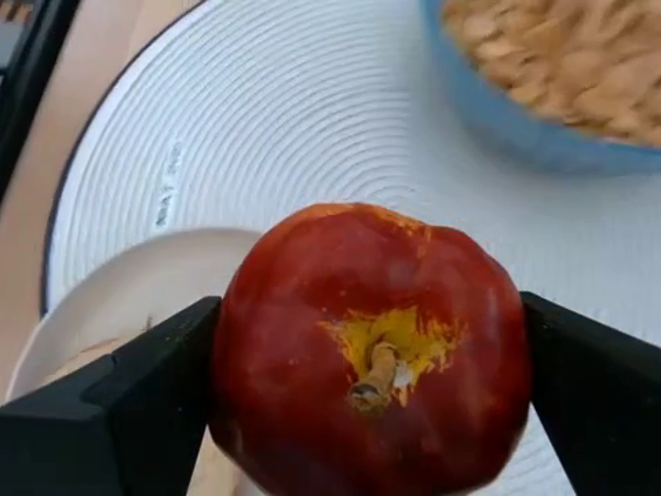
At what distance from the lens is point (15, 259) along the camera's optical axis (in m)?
0.242

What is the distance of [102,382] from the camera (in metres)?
0.064

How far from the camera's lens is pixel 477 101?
0.190 meters

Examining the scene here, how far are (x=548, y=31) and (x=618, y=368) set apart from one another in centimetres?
16.1

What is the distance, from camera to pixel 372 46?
0.263m

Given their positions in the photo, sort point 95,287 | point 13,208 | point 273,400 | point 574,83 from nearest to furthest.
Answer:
point 273,400
point 574,83
point 95,287
point 13,208

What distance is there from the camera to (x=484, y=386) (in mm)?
81

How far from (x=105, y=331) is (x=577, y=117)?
23.1cm

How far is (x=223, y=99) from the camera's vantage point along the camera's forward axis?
26.1cm

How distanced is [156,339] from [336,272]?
3.5cm

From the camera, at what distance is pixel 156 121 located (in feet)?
0.852

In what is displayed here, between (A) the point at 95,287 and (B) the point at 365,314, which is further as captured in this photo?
(A) the point at 95,287

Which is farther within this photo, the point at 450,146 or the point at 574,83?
the point at 450,146

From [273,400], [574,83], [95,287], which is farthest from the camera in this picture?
[95,287]

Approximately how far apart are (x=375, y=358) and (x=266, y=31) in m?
0.251

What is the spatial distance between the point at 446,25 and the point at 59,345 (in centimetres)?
23.6

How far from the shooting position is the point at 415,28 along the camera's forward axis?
0.867 feet

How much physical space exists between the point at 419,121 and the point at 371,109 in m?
0.028

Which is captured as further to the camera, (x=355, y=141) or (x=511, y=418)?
(x=355, y=141)

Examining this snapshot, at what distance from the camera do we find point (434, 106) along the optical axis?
249mm

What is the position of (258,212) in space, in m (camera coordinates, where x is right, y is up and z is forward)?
(-0.039, 0.019, 0.238)

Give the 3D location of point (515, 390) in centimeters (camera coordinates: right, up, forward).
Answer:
(3.5, -2.7, 8.5)

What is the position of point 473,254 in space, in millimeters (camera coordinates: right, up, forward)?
(29, -1, 91)
